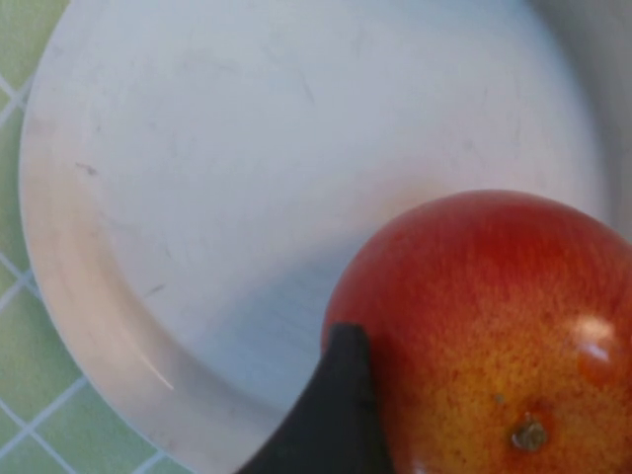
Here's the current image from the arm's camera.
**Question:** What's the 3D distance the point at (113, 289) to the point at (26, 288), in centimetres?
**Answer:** Best guess: 4.1cm.

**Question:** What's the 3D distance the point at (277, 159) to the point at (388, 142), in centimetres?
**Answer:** Best guess: 3.5cm.

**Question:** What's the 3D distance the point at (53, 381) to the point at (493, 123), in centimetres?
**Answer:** Best guess: 18.3cm.

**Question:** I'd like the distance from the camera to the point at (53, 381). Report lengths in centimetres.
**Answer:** The depth is 23.1cm.

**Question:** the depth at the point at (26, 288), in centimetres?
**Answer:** The camera is 22.1cm from the point at (26, 288).

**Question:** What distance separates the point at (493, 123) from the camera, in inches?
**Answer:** 6.8in, roughly.

